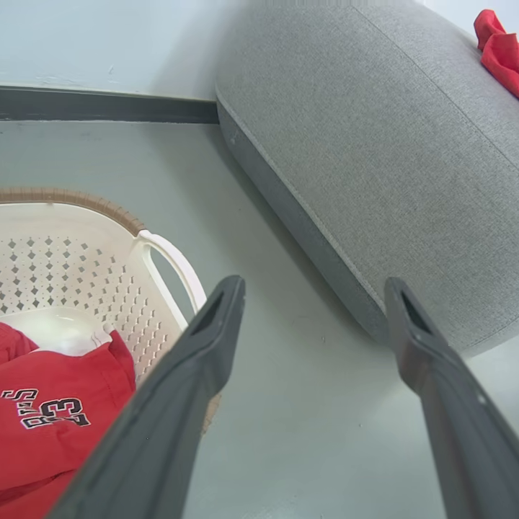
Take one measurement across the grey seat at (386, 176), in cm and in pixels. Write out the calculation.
Real size ~ 30.3 cm
Edges: (311, 259), (485, 70)
Size in pixels = sqrt((485 - 311)**2 + (259 - 70)**2) = 257 px
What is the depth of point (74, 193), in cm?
25.9
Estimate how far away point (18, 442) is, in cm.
22.0
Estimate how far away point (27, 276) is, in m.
0.288
